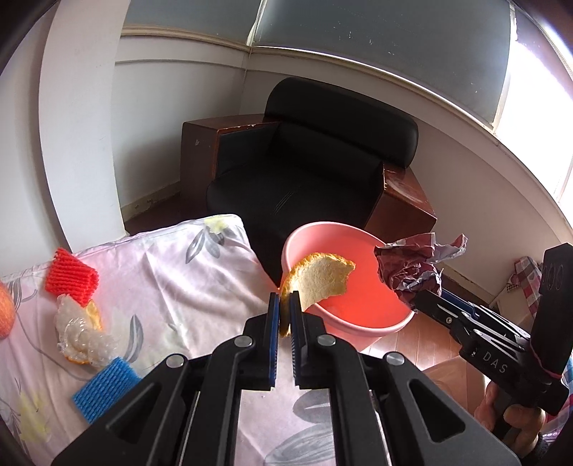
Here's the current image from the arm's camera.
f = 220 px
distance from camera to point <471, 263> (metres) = 1.139
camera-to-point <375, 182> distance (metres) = 0.849
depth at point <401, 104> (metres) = 0.885
